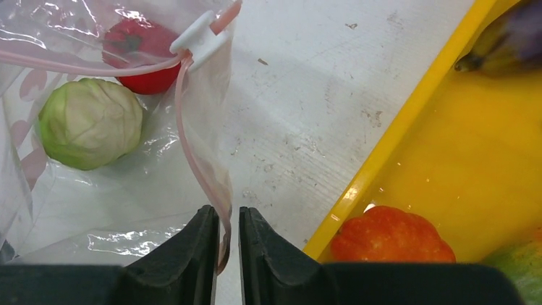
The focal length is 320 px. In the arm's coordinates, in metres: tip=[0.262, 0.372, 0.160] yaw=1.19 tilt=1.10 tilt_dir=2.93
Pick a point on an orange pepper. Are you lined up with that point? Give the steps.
Orange pepper: at (394, 235)
Where the gripper would land if lowered straight down: (282, 225)
Gap right in the image: about 0.084 m
Gap up in the image: about -0.011 m
Image right, in the arm's axes = (cos(yaw), sin(yaw)) = (cos(1.19), sin(1.19)) = (0.372, 0.928)
Image up, in the arm's axes = (-sin(yaw), cos(yaw)) = (-0.928, 0.372)
Move = gap right * image right + gap up * image up = 0.084 * (0.372, 0.928) + (-0.011) * (-0.928, 0.372) = (0.041, 0.074) m
Goal = tip + move = (0.262, 0.372) + (0.041, 0.074) = (0.303, 0.446) m
Length of the move = sqrt(0.041^2 + 0.074^2) = 0.085 m
Lined up (within 0.02 m)? 0.085 >= 0.02, so no
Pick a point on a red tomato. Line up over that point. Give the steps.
Red tomato: at (140, 43)
Where the gripper would land if lowered straight down: (282, 225)
Gap right in the image: about -0.123 m
Gap up in the image: about 0.172 m
Image right, in the arm's axes = (cos(yaw), sin(yaw)) = (cos(1.19), sin(1.19)) = (0.372, 0.928)
Image up, in the arm's axes = (-sin(yaw), cos(yaw)) = (-0.928, 0.372)
Move = gap right * image right + gap up * image up = -0.123 * (0.372, 0.928) + 0.172 * (-0.928, 0.372) = (-0.205, -0.050) m
Goal = tip + move = (0.262, 0.372) + (-0.205, -0.050) = (0.057, 0.322) m
Length of the move = sqrt((-0.205)^2 + (-0.050)^2) = 0.211 m
Lined up before moving (within 0.02 m)? 0.211 >= 0.02, so no
